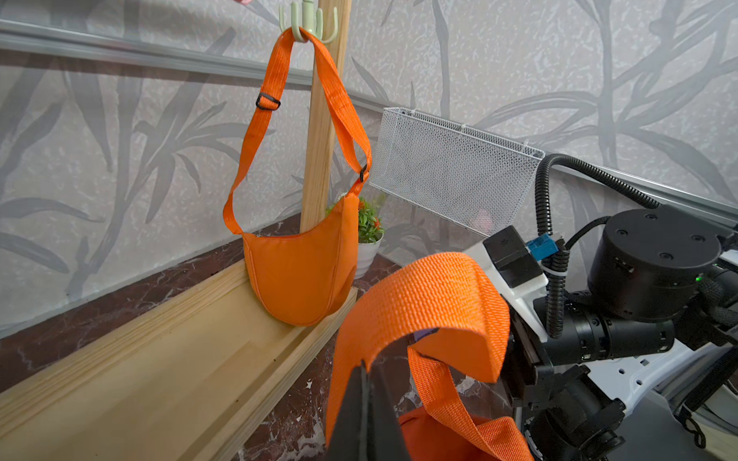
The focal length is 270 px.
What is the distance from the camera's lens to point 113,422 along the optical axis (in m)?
0.345

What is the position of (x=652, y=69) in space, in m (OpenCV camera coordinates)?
(0.496, -0.263, 0.472)

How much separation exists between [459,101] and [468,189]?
0.646 feet

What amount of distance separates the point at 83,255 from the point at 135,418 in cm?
30.4

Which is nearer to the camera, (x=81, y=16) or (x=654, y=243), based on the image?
(x=654, y=243)

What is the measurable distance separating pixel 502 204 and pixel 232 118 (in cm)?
65.3

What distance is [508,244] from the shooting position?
0.649 ft

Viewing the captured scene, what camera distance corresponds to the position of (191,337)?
0.458 m

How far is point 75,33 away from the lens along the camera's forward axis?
35.7 centimetres

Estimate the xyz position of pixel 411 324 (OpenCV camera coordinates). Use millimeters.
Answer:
(14, 29, 91)

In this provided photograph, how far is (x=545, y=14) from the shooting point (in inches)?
20.39

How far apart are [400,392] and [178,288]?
46.8 cm

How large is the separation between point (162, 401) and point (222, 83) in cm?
55.1

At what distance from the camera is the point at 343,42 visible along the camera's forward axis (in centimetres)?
39.3

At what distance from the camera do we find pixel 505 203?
2.069 ft

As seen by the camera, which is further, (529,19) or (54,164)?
(529,19)

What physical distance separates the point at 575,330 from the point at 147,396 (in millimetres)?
521

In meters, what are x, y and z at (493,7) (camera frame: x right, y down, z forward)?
(0.256, -0.432, 0.554)

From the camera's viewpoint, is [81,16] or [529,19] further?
[529,19]

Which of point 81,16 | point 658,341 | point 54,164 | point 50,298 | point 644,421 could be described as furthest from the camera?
point 644,421

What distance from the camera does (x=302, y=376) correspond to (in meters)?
0.453

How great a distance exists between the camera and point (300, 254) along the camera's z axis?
1.683 feet

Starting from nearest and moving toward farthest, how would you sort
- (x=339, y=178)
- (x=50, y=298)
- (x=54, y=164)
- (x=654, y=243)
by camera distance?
(x=654, y=243) < (x=54, y=164) < (x=50, y=298) < (x=339, y=178)
